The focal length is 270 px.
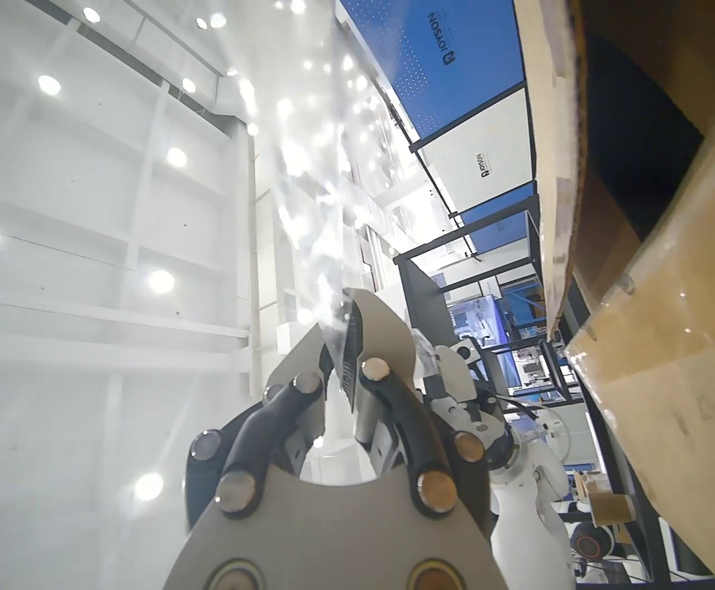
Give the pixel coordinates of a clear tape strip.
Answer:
[314, 211]

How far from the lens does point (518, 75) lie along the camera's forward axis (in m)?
1.89

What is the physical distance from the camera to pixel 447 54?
1.76 m
